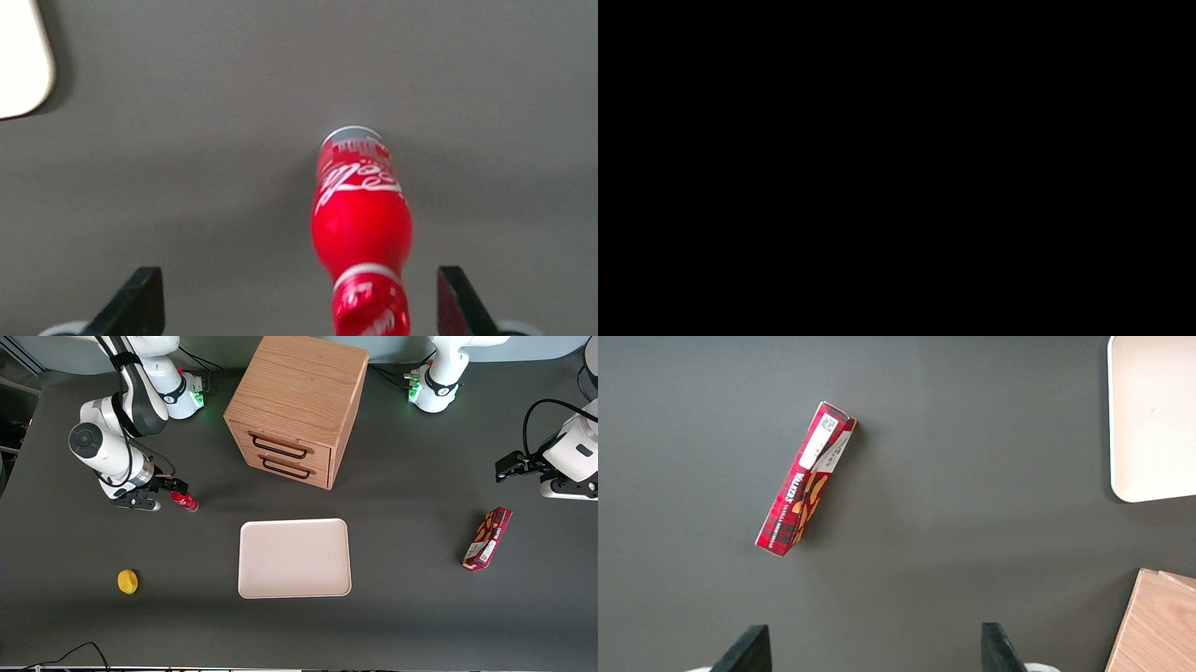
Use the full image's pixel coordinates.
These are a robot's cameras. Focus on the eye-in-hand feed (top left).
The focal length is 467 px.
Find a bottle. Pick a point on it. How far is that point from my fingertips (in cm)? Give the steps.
Where the fingertips would meet: pixel (294, 275), depth ≈ 15.5 cm
Bottle: pixel (361, 229), depth ≈ 18.9 cm
Forward = object depth - fingertip depth = 18.9 - 15.5 = 3.4 cm
Right of the fingertips ≈ 2.4 cm
Down from the fingertips ≈ -0.7 cm
Total distance = sqrt(forward^2 + right^2 + down^2) = sqrt(3.4^2 + 2.4^2 + (-0.7)^2) = 4.2 cm
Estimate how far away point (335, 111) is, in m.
0.327
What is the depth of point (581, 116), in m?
0.327
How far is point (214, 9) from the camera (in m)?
0.313
